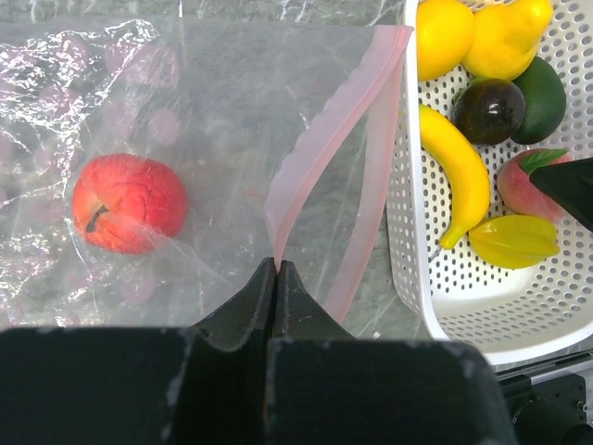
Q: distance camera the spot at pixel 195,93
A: 31.3 centimeters
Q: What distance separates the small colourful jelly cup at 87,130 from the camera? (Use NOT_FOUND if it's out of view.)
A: NOT_FOUND
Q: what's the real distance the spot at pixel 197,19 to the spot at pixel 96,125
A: 12.6 centimeters
